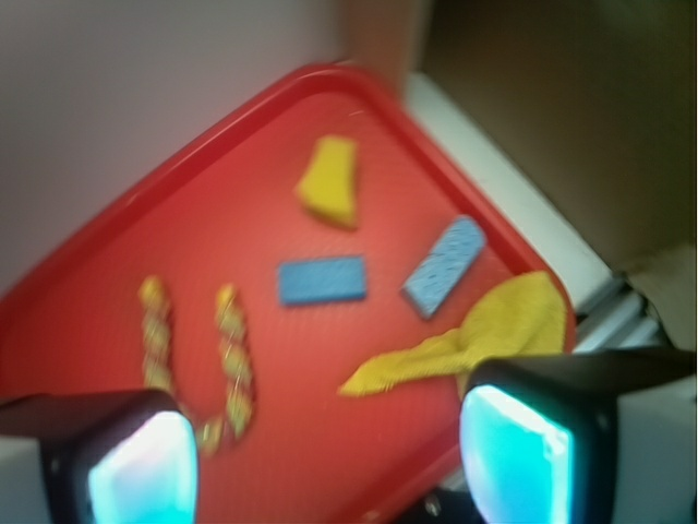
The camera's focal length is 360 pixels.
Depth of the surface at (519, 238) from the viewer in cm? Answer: Roughly 26 cm.
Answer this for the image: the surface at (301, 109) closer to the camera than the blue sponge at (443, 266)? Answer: No.
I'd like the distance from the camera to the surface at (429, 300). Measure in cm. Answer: Roughly 26 cm.
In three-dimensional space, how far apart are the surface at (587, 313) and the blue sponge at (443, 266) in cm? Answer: Roughly 12 cm.
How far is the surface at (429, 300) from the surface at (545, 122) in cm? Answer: Roughly 15 cm.
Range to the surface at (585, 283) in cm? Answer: Roughly 27 cm.
